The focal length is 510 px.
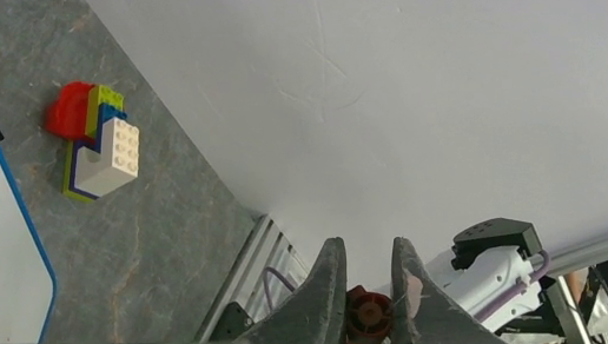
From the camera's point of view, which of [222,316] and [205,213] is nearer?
[222,316]

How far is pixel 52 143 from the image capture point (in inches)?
23.60

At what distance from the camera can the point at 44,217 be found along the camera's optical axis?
1.811 feet

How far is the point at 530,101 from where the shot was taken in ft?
2.31

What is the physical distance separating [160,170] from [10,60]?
8.36 inches

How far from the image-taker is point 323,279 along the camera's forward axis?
108 millimetres

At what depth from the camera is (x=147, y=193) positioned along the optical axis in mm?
688

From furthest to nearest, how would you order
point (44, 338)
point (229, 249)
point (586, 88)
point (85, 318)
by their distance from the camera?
point (229, 249) → point (586, 88) → point (85, 318) → point (44, 338)

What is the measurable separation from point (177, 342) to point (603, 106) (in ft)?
2.15

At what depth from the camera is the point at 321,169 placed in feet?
2.74

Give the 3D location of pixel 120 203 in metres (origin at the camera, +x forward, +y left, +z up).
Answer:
(0.644, 0.215, -0.038)

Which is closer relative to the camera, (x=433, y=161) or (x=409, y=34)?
(x=409, y=34)

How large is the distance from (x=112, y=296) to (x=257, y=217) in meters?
0.34

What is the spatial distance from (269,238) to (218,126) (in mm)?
204

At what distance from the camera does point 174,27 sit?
0.77 meters

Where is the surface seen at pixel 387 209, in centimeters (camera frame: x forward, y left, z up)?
(84.5, -14.1, -6.3)

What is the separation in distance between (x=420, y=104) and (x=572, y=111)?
22.2 centimetres

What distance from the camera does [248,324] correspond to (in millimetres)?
732

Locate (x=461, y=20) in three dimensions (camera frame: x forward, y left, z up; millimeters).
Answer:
(674, -214, 206)

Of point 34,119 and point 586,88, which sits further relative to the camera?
point 586,88

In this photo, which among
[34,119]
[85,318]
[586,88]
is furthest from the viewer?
[586,88]

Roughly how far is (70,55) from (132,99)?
9.4 centimetres

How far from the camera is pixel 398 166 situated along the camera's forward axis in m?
0.80
